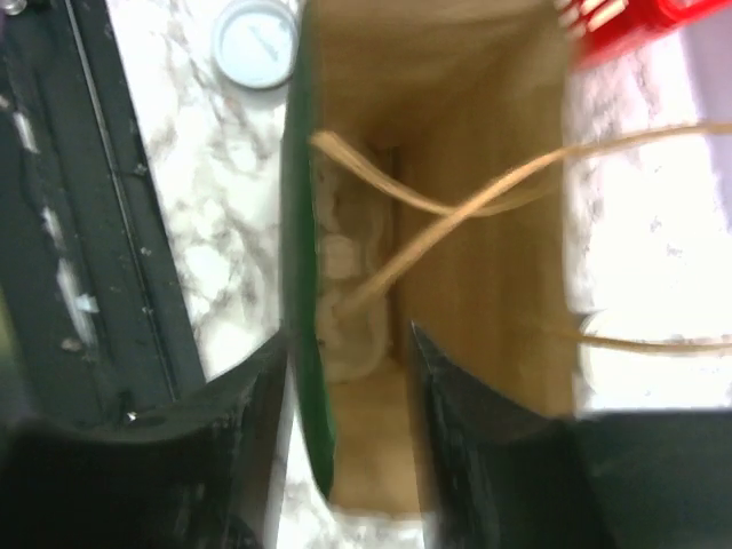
Q1. Could you estimate how far the spot at pixel (85, 308) is from the camera?
(A) 43.3cm
(B) 61.7cm
A1. (A) 43.3cm

Q2. How far away does the spot at pixel (117, 64) sit from the point where this was shot?
(A) 65.4cm
(B) 45.1cm
A2. (B) 45.1cm

Q3. Please report the distance between the lens and the spot at pixel (674, 181).
(A) 37.2cm
(B) 23.0cm
(C) 60.1cm
A3. (C) 60.1cm

Q4. How much distance separates the camera from the spot at pixel (617, 207)?
(A) 57.8cm
(B) 107.6cm
A4. (A) 57.8cm

Q5. Tell me the distance from the viewpoint to the spot at pixel (71, 73).
(A) 20.6cm
(B) 44.0cm
A5. (B) 44.0cm

Q6. Is the spot at pixel (174, 76) less than 20cm from the camera?
(A) No
(B) Yes
A6. (A) No

Q7. the depth at the spot at pixel (269, 446)?
(A) 6.1cm
(B) 15.6cm
(C) 9.8cm
A7. (C) 9.8cm

Q8. The spot at pixel (174, 76) and the spot at pixel (617, 207): distance?
(A) 113.4cm
(B) 54.9cm
A8. (B) 54.9cm

